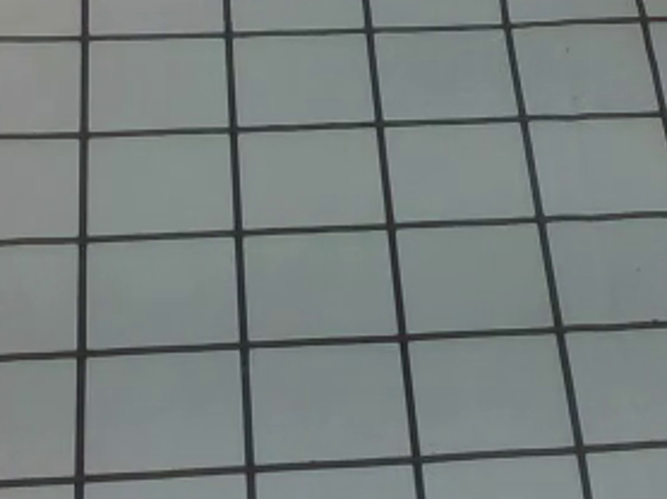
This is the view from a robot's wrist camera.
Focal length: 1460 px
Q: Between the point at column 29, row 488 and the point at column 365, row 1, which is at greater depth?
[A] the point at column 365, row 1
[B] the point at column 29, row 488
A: [A] the point at column 365, row 1
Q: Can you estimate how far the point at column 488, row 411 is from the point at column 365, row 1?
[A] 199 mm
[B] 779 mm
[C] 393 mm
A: [A] 199 mm
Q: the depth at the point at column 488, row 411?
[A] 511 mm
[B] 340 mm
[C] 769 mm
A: [A] 511 mm
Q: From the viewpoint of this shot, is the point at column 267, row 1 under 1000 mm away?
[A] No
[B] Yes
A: [B] Yes
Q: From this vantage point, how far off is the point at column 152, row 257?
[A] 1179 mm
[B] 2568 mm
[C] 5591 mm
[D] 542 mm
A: [D] 542 mm
